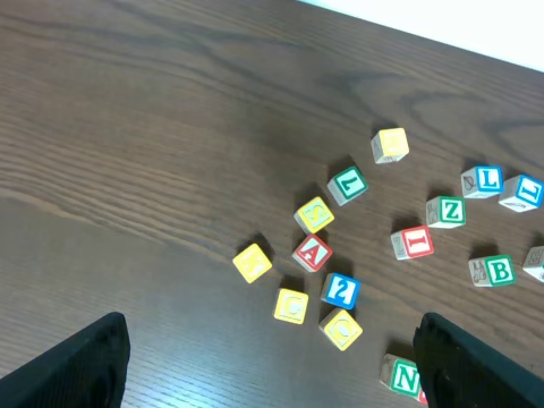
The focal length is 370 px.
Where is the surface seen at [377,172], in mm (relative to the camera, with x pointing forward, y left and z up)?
(440, -126, 37)

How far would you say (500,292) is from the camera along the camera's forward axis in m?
0.419

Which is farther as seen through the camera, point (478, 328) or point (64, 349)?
point (478, 328)

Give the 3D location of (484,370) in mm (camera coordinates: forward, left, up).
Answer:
(66, -39, -30)

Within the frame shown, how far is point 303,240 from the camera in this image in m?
0.416

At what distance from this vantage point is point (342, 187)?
15.80 inches

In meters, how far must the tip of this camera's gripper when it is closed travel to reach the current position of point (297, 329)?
0.318

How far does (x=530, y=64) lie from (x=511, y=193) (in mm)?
194

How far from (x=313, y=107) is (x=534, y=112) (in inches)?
11.33

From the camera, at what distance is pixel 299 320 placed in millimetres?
369

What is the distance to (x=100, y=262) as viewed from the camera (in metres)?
0.396

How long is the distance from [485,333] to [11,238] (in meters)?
0.532

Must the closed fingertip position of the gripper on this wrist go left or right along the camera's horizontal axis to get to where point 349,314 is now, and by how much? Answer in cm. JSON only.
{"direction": "right", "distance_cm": 8.7}

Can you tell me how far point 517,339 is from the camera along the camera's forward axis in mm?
410

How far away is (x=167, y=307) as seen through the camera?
39.1 cm

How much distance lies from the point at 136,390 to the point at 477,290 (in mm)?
386

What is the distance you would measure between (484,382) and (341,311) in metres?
0.320

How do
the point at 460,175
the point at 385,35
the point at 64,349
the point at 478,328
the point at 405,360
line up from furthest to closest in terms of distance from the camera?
the point at 385,35, the point at 460,175, the point at 478,328, the point at 405,360, the point at 64,349

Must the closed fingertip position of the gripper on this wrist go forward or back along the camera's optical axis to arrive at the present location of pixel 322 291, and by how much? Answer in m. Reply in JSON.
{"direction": "forward", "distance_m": 0.304}

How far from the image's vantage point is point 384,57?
18.68 inches

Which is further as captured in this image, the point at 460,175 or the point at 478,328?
the point at 460,175

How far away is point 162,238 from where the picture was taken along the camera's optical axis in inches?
15.99

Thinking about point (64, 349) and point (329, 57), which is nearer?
point (64, 349)

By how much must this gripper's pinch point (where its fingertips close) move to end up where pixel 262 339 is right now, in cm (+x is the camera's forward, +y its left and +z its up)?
(29.6, 0.8, -11.0)

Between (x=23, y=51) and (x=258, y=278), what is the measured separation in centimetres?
39.7

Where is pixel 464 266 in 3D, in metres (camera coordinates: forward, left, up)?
(0.423, -0.221, -0.072)

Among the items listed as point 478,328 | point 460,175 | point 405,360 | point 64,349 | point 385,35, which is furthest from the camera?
point 385,35
